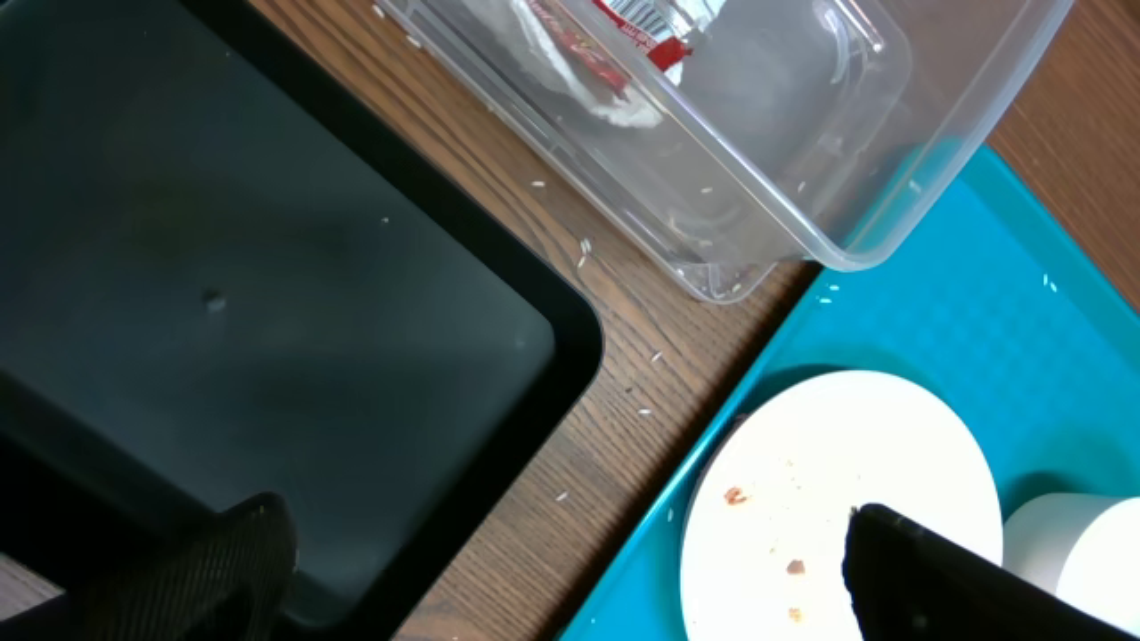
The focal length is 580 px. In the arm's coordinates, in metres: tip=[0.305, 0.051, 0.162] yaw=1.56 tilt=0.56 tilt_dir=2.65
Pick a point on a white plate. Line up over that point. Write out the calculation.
White plate: at (857, 442)
Going straight down, the gripper lands at: (463, 408)
Gap right in the picture ≈ 0.201 m
Gap up in the picture ≈ -0.020 m
Picture right, in the arm's axes = (cos(yaw), sin(yaw)) = (cos(1.56), sin(1.56)) = (0.011, 1.000)
Picture up, in the arm's axes = (-sin(yaw), cos(yaw)) = (-1.000, 0.011)
Move = gap right · picture right + gap up · picture up = 0.201 · (0.011, 1.000) + (-0.020) · (-1.000, 0.011) = (0.022, 0.201) m
Target = tip + move = (0.305, 0.051) + (0.022, 0.201) = (0.327, 0.252) m
Distance to move = √(0.022² + 0.201²) = 0.202 m
Lined up before the move (within 0.02 m)? 0.202 ≥ 0.02, so no
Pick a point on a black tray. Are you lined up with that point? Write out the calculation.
Black tray: at (291, 332)
Going straight down, the gripper lands at: (463, 408)
Gap right in the picture ≈ -0.072 m
Gap up in the picture ≈ 0.032 m
Picture right, in the arm's axes = (cos(yaw), sin(yaw)) = (cos(1.56), sin(1.56)) = (0.011, 1.000)
Picture up, in the arm's axes = (-sin(yaw), cos(yaw)) = (-1.000, 0.011)
Move = gap right · picture right + gap up · picture up = -0.072 · (0.011, 1.000) + 0.032 · (-1.000, 0.011) = (-0.033, -0.072) m
Target = tip + move = (0.305, 0.051) + (-0.033, -0.072) = (0.272, -0.021) m
Distance to move = √((-0.033)² + (-0.072)²) = 0.079 m
Lined up (within 0.02 m)? 0.079 ≥ 0.02, so no
